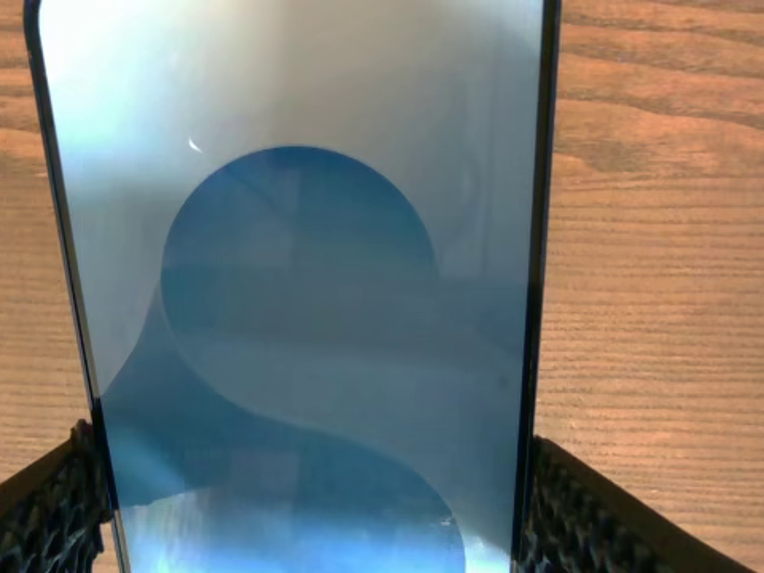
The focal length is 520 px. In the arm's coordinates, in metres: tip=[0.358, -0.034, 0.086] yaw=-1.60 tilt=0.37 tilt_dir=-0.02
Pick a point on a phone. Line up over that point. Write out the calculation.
Phone: pixel (300, 142)
Going straight down, the gripper lands at: (310, 469)
Error right in the picture ≈ -0.002 m
Error up in the picture ≈ 0.057 m
Picture right, in the arm's axes = (cos(yaw), sin(yaw)) = (cos(-1.60), sin(-1.60)) = (-0.029, -1.000)
Picture up, in the arm's axes = (-sin(yaw), cos(yaw)) = (1.000, -0.029)
Move = error right · picture right + error up · picture up = -0.002 · (-0.029, -1.000) + 0.057 · (1.000, -0.029) = (0.057, 0.000) m
New position = tip + move = (0.358, -0.034) + (0.057, 0.000) = (0.415, -0.034) m
Distance to move = √(0.057² + 0.000²) = 0.057 m
Already lined up (within 0.02 m)? 0.057 ≥ 0.02, so no
